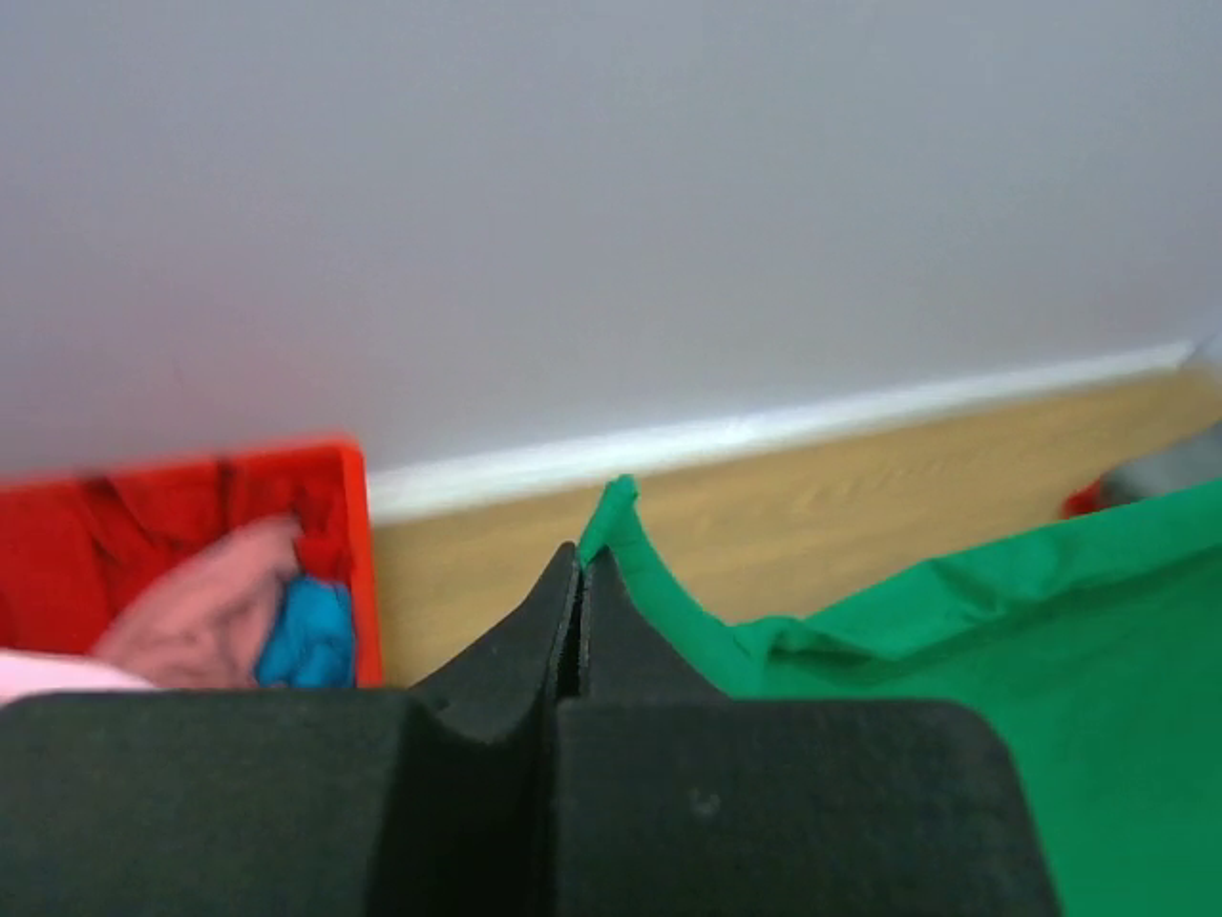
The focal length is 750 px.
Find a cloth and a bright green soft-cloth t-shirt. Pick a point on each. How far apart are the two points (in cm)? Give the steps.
Cloth: at (312, 644), depth: about 39.5 cm
Bright green soft-cloth t-shirt: at (1037, 663), depth: about 34.0 cm
Gap in the image plane: about 35.5 cm
Depth gap = 39.5 - 34.0 = 5.5 cm
Total distance = sqrt(gap in the image plane^2 + depth gap^2) = sqrt(35.5^2 + 5.5^2) = 35.9 cm
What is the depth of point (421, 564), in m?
0.547
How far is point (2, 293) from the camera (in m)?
0.403
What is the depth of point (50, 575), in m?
0.377
